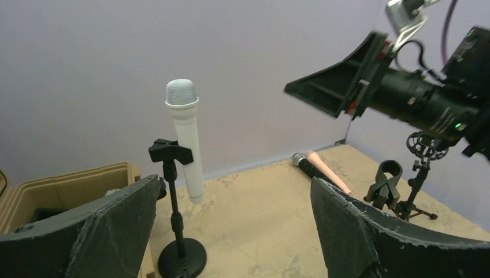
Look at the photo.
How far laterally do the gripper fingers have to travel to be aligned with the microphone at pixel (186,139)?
Left 0.091 m.
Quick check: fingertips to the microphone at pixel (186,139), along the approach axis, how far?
Approx. 0.188 m.
